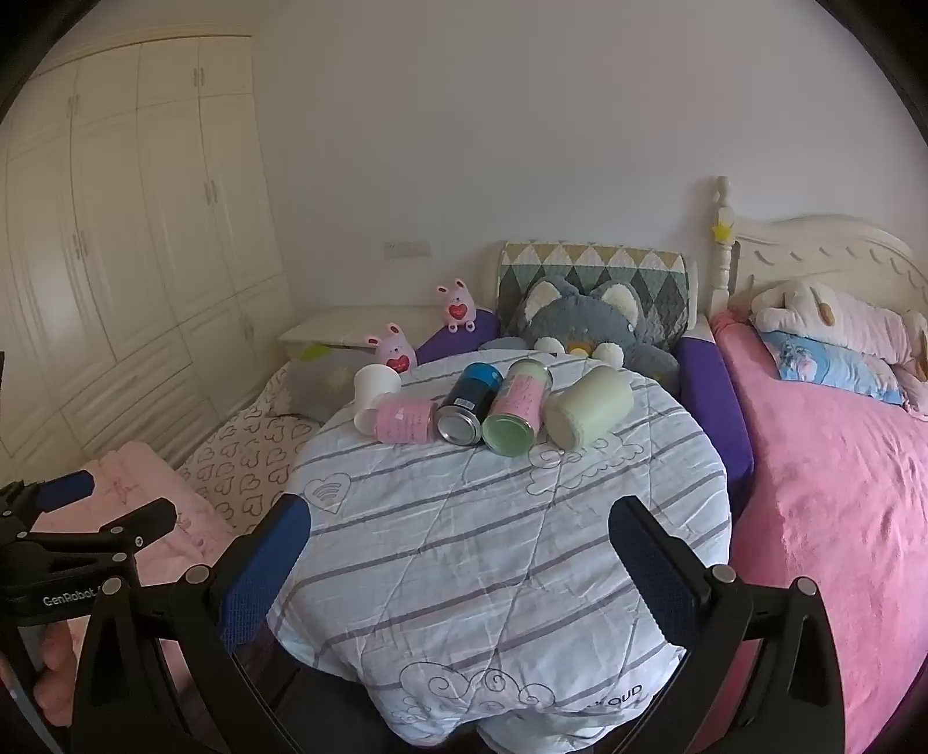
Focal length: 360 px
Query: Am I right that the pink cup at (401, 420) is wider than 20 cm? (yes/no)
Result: No
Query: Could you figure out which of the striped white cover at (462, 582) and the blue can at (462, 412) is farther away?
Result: blue can
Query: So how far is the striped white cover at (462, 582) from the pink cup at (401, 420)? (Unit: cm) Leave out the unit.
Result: 21
